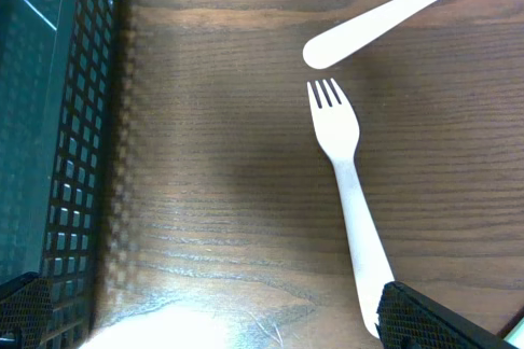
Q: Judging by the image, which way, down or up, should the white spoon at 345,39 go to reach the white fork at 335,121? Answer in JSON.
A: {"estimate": "down"}
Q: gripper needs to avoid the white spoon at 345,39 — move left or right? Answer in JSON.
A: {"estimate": "left"}
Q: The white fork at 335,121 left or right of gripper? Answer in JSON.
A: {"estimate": "right"}
